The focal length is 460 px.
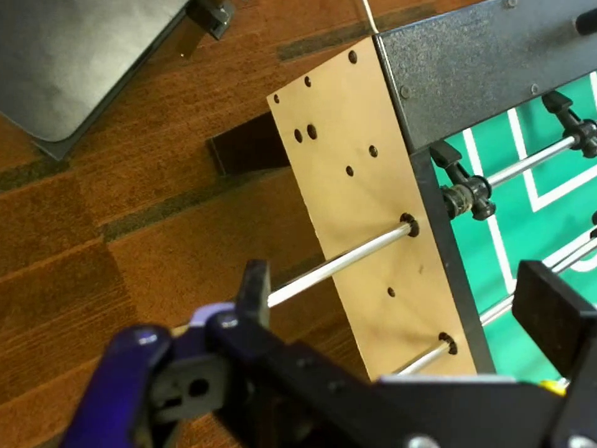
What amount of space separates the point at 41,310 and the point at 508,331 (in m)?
1.115

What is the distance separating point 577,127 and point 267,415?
65.6 cm

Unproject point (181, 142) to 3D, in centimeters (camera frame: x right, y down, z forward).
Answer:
(-32.6, -22.7, 128.4)

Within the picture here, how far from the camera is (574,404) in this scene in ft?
0.253

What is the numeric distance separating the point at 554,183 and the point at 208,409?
746mm

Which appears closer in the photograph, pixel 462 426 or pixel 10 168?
pixel 462 426

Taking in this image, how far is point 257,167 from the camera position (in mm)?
980

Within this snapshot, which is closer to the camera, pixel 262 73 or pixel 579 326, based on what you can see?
pixel 579 326

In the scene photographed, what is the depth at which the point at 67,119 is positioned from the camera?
355 millimetres

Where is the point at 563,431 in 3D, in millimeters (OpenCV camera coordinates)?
(42, 33, 71)

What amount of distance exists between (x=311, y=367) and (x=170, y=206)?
125.6cm

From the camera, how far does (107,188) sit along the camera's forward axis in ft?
4.016

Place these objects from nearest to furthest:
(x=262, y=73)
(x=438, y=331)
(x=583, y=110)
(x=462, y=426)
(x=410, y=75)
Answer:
(x=462, y=426), (x=410, y=75), (x=438, y=331), (x=583, y=110), (x=262, y=73)

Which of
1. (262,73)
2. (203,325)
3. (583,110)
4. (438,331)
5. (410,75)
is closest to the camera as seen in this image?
(203,325)

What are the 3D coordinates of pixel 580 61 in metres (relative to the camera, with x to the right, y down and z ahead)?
(0.338, -0.195, 0.544)

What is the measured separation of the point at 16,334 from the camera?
1186mm

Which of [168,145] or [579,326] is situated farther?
[168,145]

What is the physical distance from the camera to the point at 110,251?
1244 mm

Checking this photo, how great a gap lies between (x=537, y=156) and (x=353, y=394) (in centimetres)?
61.3

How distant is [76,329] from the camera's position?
1235 millimetres

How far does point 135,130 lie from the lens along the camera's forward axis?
48.67 inches

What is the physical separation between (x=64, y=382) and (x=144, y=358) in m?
1.347

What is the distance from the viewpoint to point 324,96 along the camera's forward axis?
553mm
